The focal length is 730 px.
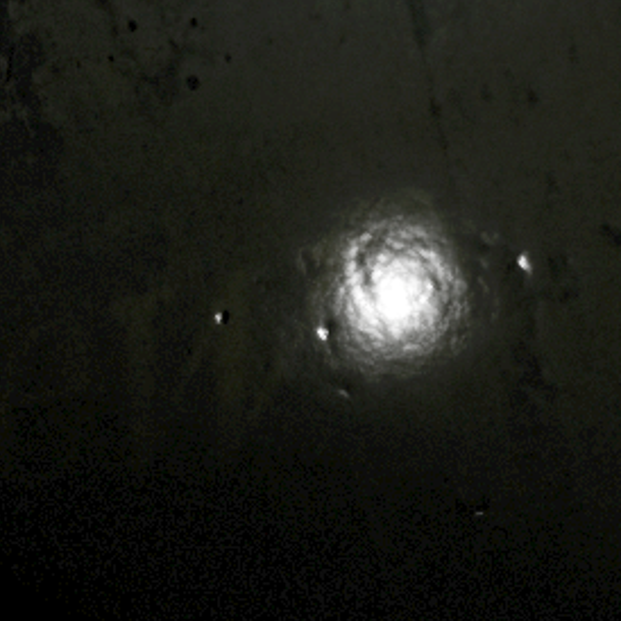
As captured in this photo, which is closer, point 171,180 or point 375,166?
point 375,166

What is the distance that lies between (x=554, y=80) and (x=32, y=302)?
0.69 meters

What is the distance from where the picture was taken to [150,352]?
0.92 metres

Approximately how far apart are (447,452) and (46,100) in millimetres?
598

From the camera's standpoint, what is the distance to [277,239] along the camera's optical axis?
0.80 m

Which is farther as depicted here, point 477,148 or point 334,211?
point 334,211

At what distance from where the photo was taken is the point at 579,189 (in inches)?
26.2

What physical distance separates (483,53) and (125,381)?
1.93 feet

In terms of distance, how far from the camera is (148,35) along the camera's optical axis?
769 millimetres

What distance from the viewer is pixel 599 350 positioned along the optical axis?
0.71m

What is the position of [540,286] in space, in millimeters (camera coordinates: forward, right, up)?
(707, 219, 19)

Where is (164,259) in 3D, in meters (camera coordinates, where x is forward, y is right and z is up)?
(0.86, -0.17, 0.06)

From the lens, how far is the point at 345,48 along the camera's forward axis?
0.70 meters

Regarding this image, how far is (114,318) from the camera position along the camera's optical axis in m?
0.93

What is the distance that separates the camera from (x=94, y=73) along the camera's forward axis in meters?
0.81

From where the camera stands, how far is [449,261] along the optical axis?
2.40ft

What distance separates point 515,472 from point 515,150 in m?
0.34

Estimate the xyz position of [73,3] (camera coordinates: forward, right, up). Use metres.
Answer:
(0.79, -0.24, 0.31)

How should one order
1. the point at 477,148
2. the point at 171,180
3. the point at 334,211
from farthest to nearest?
the point at 171,180 > the point at 334,211 > the point at 477,148

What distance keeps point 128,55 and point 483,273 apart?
1.40 feet

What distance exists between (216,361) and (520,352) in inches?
14.2

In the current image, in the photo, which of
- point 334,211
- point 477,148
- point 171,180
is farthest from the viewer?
point 171,180
